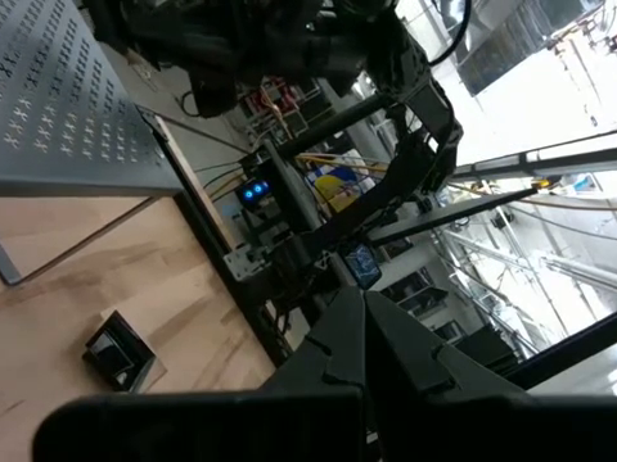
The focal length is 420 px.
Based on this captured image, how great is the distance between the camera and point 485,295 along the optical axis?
434.0 centimetres

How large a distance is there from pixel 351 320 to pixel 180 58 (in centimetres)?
28.9

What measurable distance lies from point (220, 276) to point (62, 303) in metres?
0.367

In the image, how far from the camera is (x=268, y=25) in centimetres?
30.3

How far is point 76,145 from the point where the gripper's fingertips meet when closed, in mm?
178

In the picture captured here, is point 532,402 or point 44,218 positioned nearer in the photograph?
point 532,402

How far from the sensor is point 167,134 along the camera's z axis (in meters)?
0.811

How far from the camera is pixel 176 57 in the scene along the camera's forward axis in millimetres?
310

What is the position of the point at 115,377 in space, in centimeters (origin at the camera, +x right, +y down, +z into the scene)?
(-16.4, 12.5, 35.9)

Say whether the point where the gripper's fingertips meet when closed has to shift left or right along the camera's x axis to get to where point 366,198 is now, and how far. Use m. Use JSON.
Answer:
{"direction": "right", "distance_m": 0.079}

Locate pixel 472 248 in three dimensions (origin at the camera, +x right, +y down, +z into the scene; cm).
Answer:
(176.8, 18.8, 439.6)

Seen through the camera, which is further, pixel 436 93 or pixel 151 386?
pixel 436 93

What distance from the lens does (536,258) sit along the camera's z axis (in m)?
4.133

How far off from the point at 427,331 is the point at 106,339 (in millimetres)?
361

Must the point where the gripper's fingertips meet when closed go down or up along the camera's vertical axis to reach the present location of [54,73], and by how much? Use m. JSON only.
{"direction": "up", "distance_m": 0.106}

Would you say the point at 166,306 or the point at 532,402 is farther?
the point at 166,306

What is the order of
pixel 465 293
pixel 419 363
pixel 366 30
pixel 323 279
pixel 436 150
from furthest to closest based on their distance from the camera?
pixel 465 293, pixel 323 279, pixel 436 150, pixel 366 30, pixel 419 363

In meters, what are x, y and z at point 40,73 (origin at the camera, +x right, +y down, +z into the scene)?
(-0.137, -0.081, 0.219)

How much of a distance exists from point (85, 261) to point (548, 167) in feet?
10.883

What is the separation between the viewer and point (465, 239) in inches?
175.68

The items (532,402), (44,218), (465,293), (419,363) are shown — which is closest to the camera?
(532,402)

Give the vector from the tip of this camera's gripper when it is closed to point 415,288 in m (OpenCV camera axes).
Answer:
(1.108, 0.578, 4.186)

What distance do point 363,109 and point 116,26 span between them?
3.004 feet

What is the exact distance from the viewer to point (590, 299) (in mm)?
3701

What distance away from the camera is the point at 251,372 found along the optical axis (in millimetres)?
626

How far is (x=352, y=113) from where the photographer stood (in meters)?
1.143

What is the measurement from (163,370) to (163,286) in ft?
0.410
